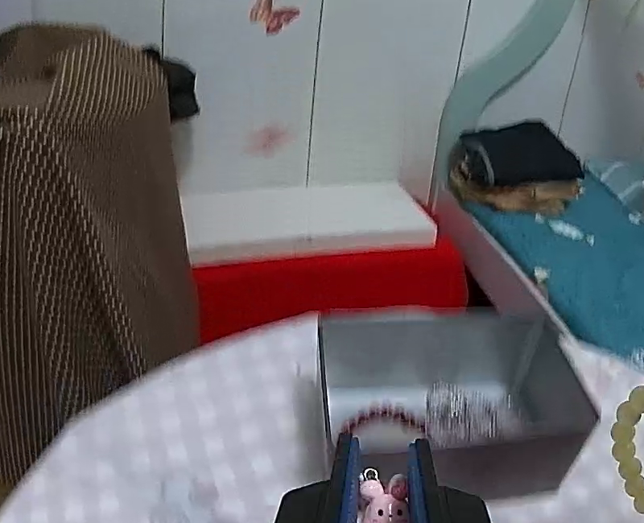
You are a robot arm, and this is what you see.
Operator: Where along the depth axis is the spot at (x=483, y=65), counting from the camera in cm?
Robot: ~127.5 centimetres
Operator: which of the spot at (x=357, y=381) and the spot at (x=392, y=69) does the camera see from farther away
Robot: the spot at (x=392, y=69)
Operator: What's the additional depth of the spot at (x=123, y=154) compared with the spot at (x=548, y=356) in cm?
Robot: ~40.7 centimetres
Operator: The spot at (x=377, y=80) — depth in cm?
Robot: ~128.1 centimetres
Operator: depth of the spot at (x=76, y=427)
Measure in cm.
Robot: ~28.7 centimetres
